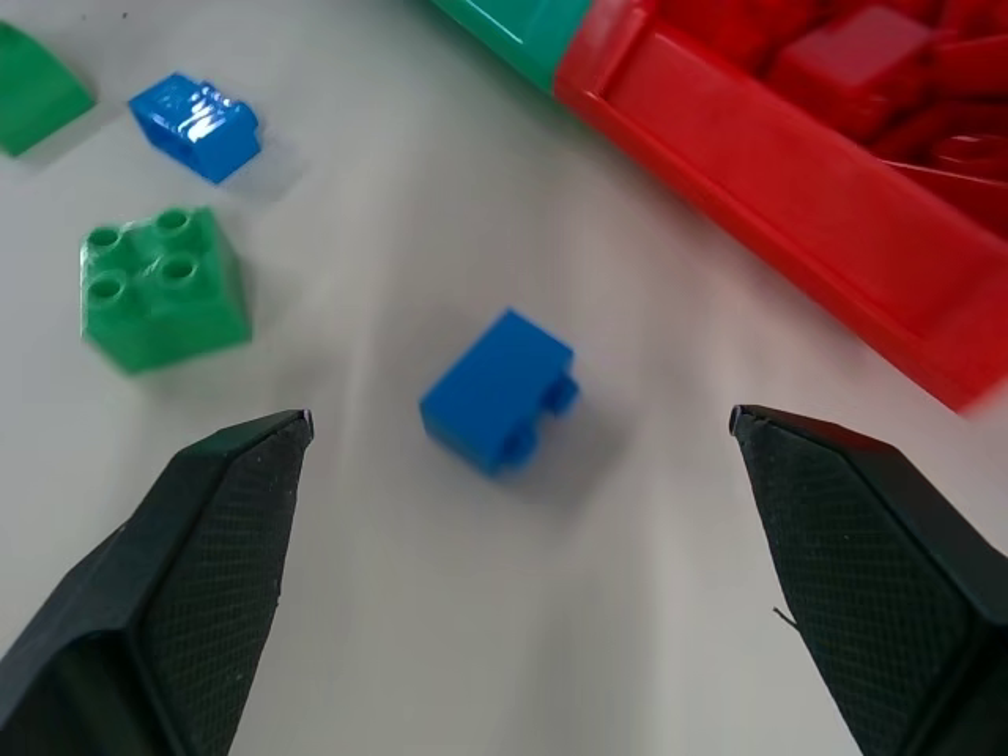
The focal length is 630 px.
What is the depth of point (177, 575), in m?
0.06
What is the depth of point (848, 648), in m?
0.07
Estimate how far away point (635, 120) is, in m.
0.15
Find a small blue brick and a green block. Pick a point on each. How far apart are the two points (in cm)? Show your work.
Small blue brick: pixel (484, 410), depth ≈ 13.3 cm
Green block: pixel (163, 300), depth ≈ 14.6 cm
Gap in the image plane ≈ 8.0 cm
Depth gap = 14.6 − 13.3 = 1.3 cm
Straight-line distance = √(gap in the image plane² + depth gap²) = √(8.0² + 1.3²) = 8.1 cm
